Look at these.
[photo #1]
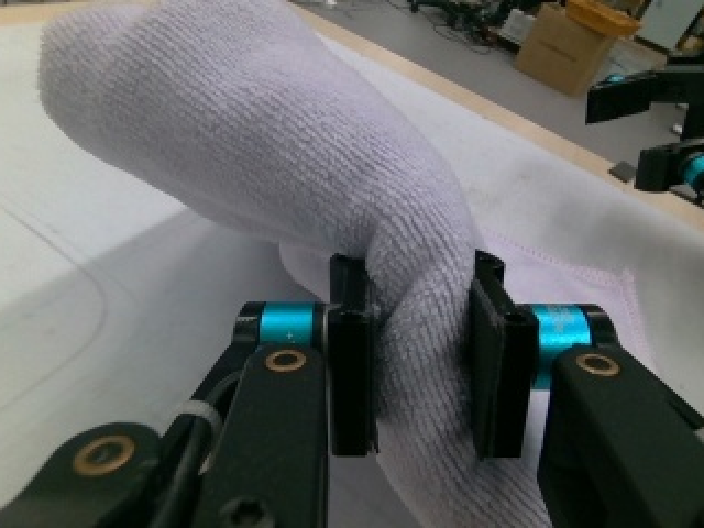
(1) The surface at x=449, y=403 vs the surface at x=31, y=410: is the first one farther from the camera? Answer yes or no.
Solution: no
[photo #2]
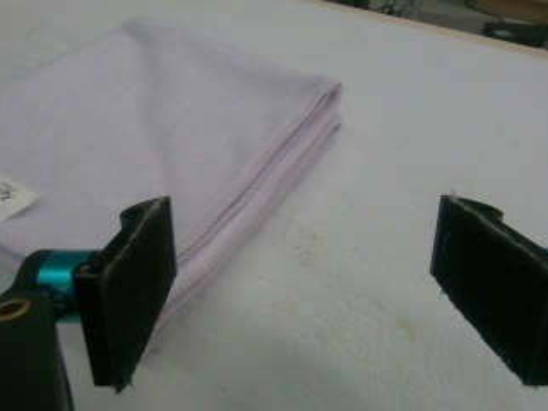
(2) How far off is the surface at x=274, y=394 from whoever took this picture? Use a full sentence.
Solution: From the lens, the surface at x=274, y=394 is about 135mm away.
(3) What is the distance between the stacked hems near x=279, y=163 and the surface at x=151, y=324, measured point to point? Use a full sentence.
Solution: The 3D distance between the stacked hems near x=279, y=163 and the surface at x=151, y=324 comes to 122mm.
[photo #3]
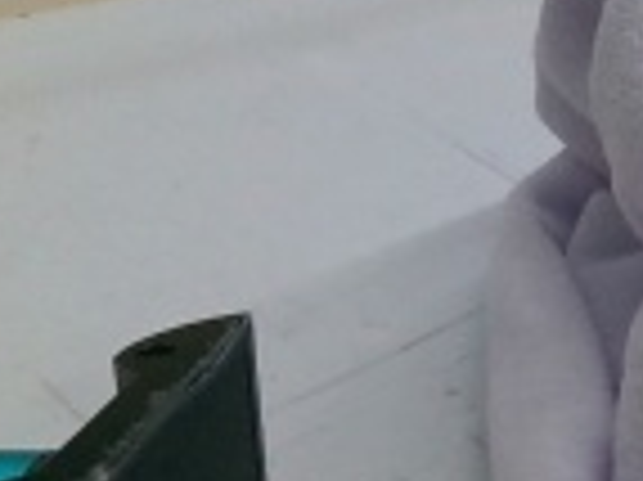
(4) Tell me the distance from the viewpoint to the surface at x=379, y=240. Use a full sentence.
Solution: The surface at x=379, y=240 has a depth from the camera of 269mm.
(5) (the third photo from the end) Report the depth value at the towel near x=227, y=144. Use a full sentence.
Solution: The camera is separated from the towel near x=227, y=144 by 96mm.
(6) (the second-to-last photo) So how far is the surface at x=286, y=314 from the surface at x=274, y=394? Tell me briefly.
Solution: Straight-line distance, the surface at x=286, y=314 to the surface at x=274, y=394: 32mm.
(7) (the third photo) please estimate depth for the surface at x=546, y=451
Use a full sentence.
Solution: The distance from the camera to the surface at x=546, y=451 comes out to 156mm.
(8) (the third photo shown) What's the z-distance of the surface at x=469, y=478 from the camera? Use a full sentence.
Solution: The camera depth at the surface at x=469, y=478 is 197mm.
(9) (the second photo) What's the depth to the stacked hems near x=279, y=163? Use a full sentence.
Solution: Along the camera's viewing axis, the stacked hems near x=279, y=163 are 193mm out.
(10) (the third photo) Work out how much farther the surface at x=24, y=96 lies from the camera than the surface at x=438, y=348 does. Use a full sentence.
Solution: The front-to-back separation from the surface at x=438, y=348 back to the surface at x=24, y=96 is 106mm.
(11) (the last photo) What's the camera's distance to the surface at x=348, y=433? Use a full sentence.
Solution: The surface at x=348, y=433 appears at a camera distance of 209mm.
